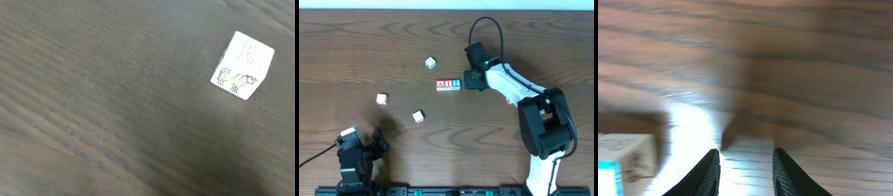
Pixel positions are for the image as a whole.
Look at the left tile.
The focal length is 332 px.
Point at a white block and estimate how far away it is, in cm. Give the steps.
Position in the image: (243, 65)
Edge pixels: (230, 92), (256, 41)
Apparent size = sqrt((256 - 230)^2 + (92 - 41)^2) = 57 px
Real size: about 3.9 cm
Depth = focal length * real size / apparent size = 332 * 3.9 / 57 = 22.7 cm
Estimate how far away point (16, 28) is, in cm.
22.8
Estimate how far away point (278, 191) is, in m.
0.210
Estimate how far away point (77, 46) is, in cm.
23.2
